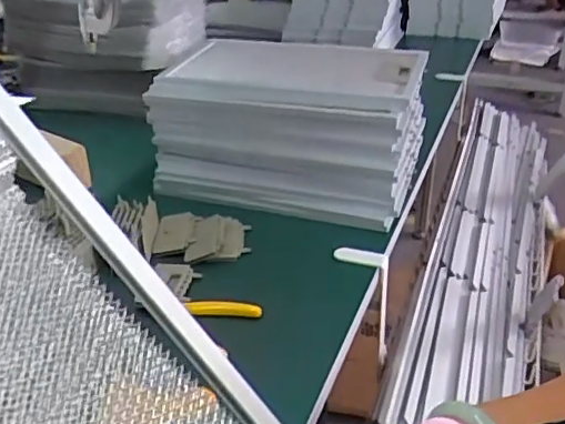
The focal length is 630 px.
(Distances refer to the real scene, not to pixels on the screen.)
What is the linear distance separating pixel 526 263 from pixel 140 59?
727mm

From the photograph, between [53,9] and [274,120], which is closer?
[274,120]

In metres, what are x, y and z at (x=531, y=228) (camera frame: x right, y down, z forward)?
(0.438, 0.028, 1.123)

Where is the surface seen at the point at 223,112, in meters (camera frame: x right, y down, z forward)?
(-0.076, -0.128, 0.808)

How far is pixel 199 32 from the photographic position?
1232mm

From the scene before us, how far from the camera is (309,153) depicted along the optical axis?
799 mm

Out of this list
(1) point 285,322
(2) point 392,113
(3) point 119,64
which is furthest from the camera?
(3) point 119,64

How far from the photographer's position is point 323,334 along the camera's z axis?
666 millimetres

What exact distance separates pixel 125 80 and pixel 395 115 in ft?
1.792

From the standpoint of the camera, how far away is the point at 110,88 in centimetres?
110.4

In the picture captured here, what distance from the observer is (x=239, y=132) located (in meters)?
0.819

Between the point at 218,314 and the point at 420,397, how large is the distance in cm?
26.9

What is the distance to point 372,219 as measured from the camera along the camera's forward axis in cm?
80.6

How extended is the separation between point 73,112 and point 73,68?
88 millimetres

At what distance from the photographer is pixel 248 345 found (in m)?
0.653

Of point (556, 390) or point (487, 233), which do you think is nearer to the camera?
point (556, 390)

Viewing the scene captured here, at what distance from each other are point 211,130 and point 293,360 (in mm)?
335

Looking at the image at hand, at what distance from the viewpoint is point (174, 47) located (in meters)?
1.149

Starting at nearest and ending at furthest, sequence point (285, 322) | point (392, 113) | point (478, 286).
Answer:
1. point (285, 322)
2. point (392, 113)
3. point (478, 286)

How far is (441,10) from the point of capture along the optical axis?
5.185 feet

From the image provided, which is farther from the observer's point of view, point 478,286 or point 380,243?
point 478,286

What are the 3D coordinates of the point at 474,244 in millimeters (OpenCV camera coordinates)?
(312, 53, 1032)

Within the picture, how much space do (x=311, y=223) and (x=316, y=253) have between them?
0.236 ft
